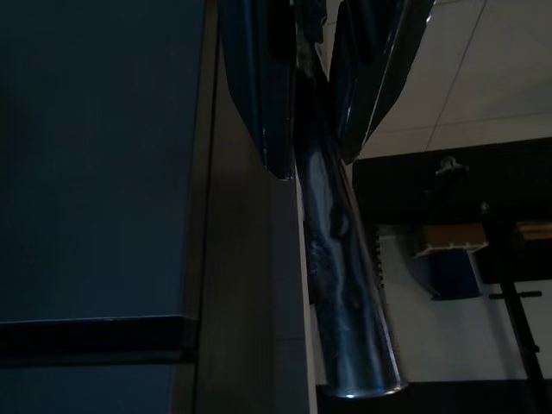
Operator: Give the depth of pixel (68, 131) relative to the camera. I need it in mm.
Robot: 397 mm.
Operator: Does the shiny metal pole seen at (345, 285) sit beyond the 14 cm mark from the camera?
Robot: Nope.
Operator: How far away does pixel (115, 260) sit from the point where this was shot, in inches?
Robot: 12.6 in.
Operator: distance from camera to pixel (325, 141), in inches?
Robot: 3.2 in.
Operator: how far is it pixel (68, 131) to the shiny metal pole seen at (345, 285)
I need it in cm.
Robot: 42.6 cm.
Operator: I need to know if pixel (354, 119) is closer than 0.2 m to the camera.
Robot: Yep.
